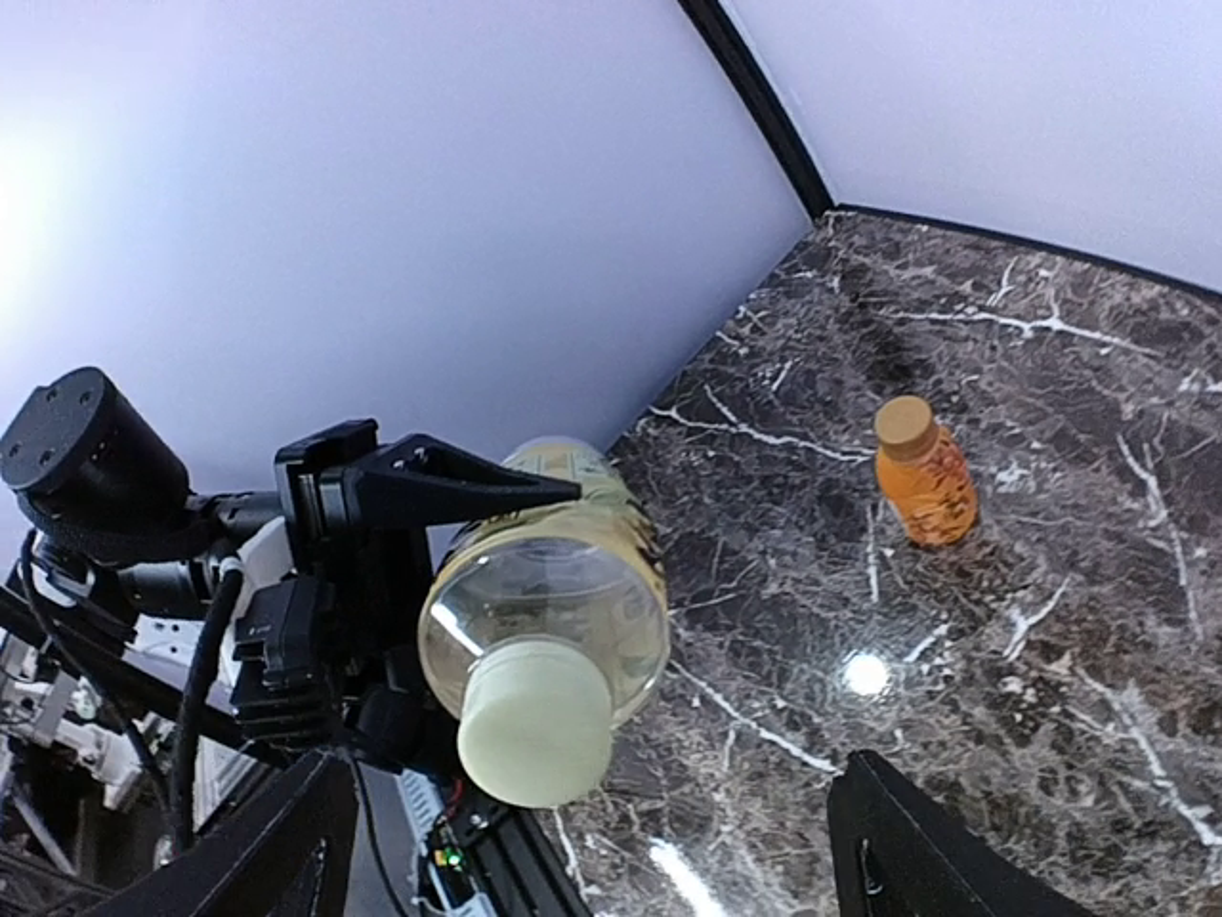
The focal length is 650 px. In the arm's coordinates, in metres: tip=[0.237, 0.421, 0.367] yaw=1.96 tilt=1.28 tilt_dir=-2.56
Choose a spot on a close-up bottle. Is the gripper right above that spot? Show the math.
Close-up bottle: at (510, 654)
Spot straight below the gripper: (922, 886)
Error right in the picture ≈ -0.023 m
Error up in the picture ≈ 0.033 m
Picture right, in the arm's axes = (cos(yaw), sin(yaw)) = (cos(1.96), sin(1.96)) = (-0.379, 0.925)
Picture up, in the arm's axes = (-sin(yaw), cos(yaw)) = (-0.925, -0.379)
Move = error right × picture right + error up × picture up = -0.023 × (-0.379, 0.925) + 0.033 × (-0.925, -0.379) = (-0.022, -0.034) m
New position = tip + move = (0.237, 0.421) + (-0.022, -0.034) = (0.215, 0.387) m
Distance to move = √((-0.022)² + (-0.034)²) = 0.040 m
Lined up (within 0.02 m)? 0.040 ≥ 0.02, so no
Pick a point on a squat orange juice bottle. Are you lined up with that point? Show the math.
Squat orange juice bottle: at (923, 467)
Spot straight below the gripper: (922, 886)
Error right in the picture ≈ 0.078 m
Error up in the picture ≈ 0.234 m
Picture right, in the arm's axes = (cos(yaw), sin(yaw)) = (cos(1.96), sin(1.96)) = (-0.379, 0.925)
Picture up, in the arm's axes = (-sin(yaw), cos(yaw)) = (-0.925, -0.379)
Move = error right × picture right + error up × picture up = 0.078 × (-0.379, 0.925) + 0.234 × (-0.925, -0.379) = (-0.246, -0.017) m
New position = tip + move = (0.237, 0.421) + (-0.246, -0.017) = (-0.009, 0.404) m
Distance to move = √((-0.246)² + (-0.017)²) = 0.247 m
Lined up (within 0.02 m)? 0.247 ≥ 0.02, so no
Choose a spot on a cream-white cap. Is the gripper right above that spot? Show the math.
Cream-white cap: at (537, 705)
Spot straight below the gripper: (922, 886)
Error right in the picture ≈ -0.016 m
Error up in the picture ≈ 0.021 m
Picture right, in the arm's axes = (cos(yaw), sin(yaw)) = (cos(1.96), sin(1.96)) = (-0.379, 0.925)
Picture up, in the arm's axes = (-sin(yaw), cos(yaw)) = (-0.925, -0.379)
Move = error right × picture right + error up × picture up = -0.016 × (-0.379, 0.925) + 0.021 × (-0.925, -0.379) = (-0.013, -0.023) m
New position = tip + move = (0.237, 0.421) + (-0.013, -0.023) = (0.224, 0.398) m
Distance to move = √((-0.013)² + (-0.023)²) = 0.026 m
Lined up (within 0.02 m)? 0.026 ≥ 0.02, so no
